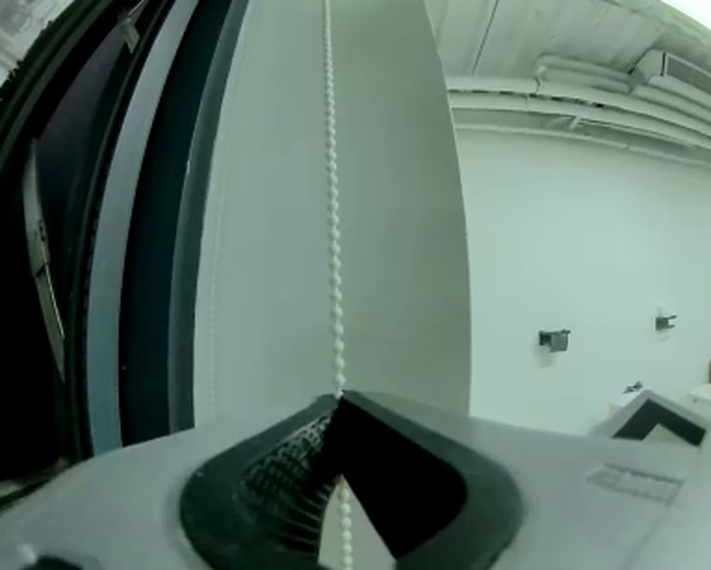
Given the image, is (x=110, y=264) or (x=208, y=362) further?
(x=208, y=362)

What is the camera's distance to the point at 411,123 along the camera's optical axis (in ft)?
0.733

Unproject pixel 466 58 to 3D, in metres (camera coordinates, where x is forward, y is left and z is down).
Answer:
(1.442, -0.759, -1.444)

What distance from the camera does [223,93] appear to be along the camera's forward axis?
0.236 metres

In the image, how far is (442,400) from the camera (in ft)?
0.664

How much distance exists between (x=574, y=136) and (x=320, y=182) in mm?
2356

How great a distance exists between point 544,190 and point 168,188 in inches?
84.33

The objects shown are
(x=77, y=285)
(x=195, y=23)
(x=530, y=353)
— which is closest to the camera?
(x=77, y=285)

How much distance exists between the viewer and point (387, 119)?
22.5cm

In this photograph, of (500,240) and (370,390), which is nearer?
(370,390)

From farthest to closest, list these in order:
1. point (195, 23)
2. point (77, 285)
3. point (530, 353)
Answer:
point (530, 353), point (195, 23), point (77, 285)

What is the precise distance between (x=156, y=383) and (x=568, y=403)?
2157mm

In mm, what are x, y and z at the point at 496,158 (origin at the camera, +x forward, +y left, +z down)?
(1701, -970, -836)

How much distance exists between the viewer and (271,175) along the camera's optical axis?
0.769ft

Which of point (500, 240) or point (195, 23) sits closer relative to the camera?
point (195, 23)

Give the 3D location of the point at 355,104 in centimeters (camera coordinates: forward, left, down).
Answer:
(23.0, -0.3, -16.7)

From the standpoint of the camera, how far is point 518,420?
1556 mm

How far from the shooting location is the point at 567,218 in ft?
5.408

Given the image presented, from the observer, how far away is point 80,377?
0.458 ft

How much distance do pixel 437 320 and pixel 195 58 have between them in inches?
13.46

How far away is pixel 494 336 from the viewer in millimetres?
1623

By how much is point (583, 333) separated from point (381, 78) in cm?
205.3

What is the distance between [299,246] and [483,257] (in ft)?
5.475
